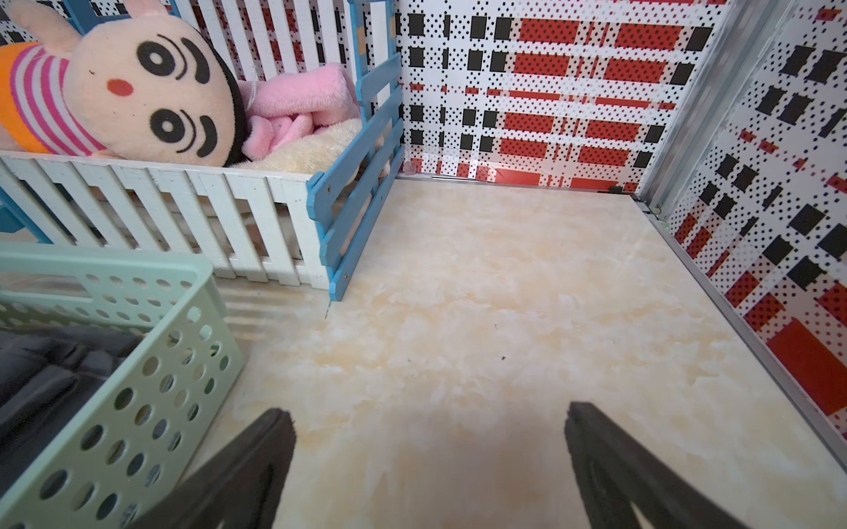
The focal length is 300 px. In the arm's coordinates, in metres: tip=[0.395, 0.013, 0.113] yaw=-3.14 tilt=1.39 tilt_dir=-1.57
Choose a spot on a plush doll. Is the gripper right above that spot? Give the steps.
Plush doll: pixel (137, 91)
Spot straight below the gripper: (420, 528)
Gap right in the image: about -0.207 m
Gap up in the image: about 0.189 m
Image right, in the arm's axes = (cos(yaw), sin(yaw)) = (cos(-3.14), sin(-3.14)) = (-1.000, -0.002)
Image up, in the arm's axes = (-sin(yaw), cos(yaw)) = (0.002, -1.000)
Move = gap right * image right + gap up * image up = -0.207 * (-1.000, -0.002) + 0.189 * (0.002, -1.000) = (0.207, -0.189) m
Goal = tip + move = (0.395, 0.013) + (0.207, -0.189) = (0.602, -0.176) m
Distance to move = sqrt(0.207^2 + (-0.189)^2) = 0.280 m
Lined up (within 0.02 m)? 0.280 >= 0.02, so no
